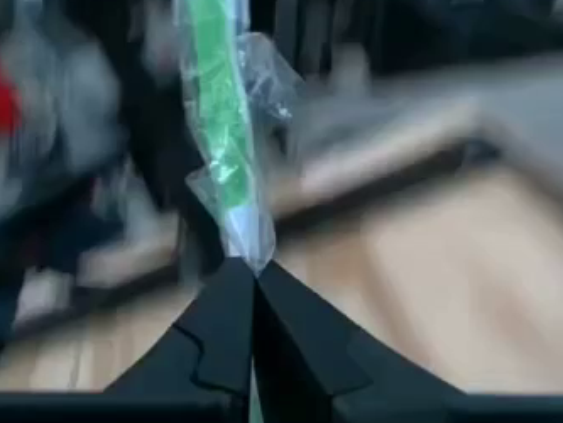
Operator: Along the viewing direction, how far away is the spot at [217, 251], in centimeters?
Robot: 72.2 cm or so.
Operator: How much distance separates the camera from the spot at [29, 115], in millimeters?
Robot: Estimated at 1449 mm.
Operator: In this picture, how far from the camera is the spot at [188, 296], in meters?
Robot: It's 0.714 m away.
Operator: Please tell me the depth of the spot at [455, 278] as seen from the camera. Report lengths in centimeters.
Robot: It's about 60.1 cm away.
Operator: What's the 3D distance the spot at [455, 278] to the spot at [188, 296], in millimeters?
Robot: Just about 323 mm.
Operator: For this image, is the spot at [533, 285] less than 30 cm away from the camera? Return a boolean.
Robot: false
